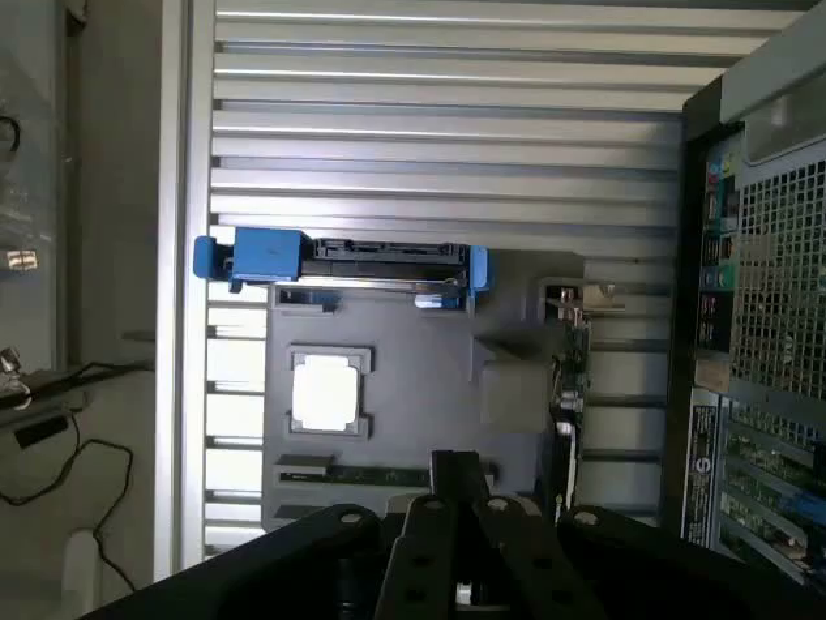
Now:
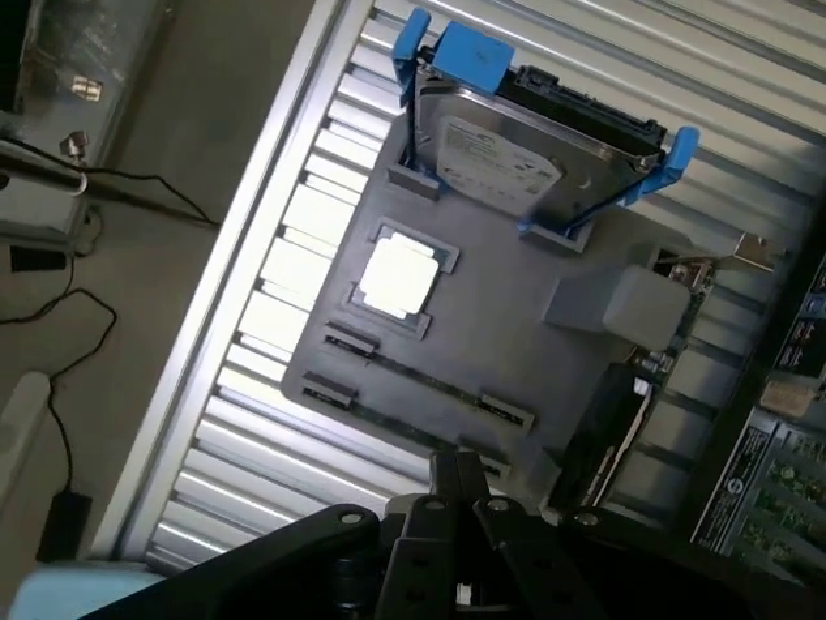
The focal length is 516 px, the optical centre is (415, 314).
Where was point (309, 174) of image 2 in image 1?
[215, 326]
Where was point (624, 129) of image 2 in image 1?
[426, 260]
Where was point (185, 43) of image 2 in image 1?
[97, 180]
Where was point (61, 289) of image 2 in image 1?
[73, 446]
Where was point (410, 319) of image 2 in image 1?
[350, 427]
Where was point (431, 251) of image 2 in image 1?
[345, 360]
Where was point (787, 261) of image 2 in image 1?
[674, 237]
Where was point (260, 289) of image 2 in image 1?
[211, 445]
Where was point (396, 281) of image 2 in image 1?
[325, 398]
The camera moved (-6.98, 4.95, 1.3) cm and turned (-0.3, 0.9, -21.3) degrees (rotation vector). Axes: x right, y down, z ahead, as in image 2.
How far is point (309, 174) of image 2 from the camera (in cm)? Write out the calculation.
Same point in image 1: (215, 326)
Lens distortion: small
With the camera's turn undone = (215, 326) rotated by (0.3, -0.9, 21.3) degrees = (216, 248)
Parallax in x = 216 - 309 = -93 px
Pixels from centre = 216 - 415 = -199 px
Depth = (focal length × move right - pixels from centre × move ahead) / parallax = (516 × (-6.98) - (-199) × 1.3) / (-93) = (-3601.68 - (-258.7)) / (-93) = -3342.98 / (-93) = 35.9 cm
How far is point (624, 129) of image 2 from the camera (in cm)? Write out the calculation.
Same point in image 1: (426, 260)
Lens distortion: small
With the camera's turn undone = (426, 260) rotated by (0.3, -0.9, 21.3) degrees = (437, 264)
Parallax in x = 437 - 624 = -187 px
Pixels from centre = 437 - 415 = 22 px
Depth = (focal length × move right - pixels from centre × move ahead) / parallax = (516 × (-6.98) - 22 × 1.3) / (-187) = (-3601.68 - 28.6) / (-187) = -3630.28 / (-187) = 19.4 cm
